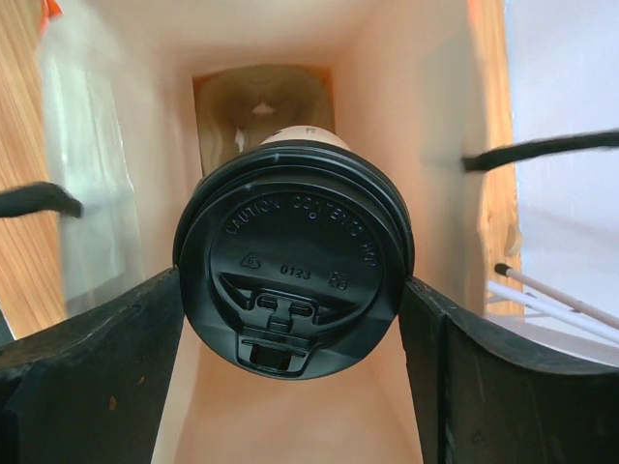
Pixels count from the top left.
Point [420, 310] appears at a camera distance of 0.116 m.
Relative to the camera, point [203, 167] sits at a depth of 0.365 m.
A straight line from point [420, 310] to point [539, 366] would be 0.051 m long.
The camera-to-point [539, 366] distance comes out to 0.065 m.
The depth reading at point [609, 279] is 0.644 m.
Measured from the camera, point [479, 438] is 0.077 m away.
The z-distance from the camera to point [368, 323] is 0.143 m.
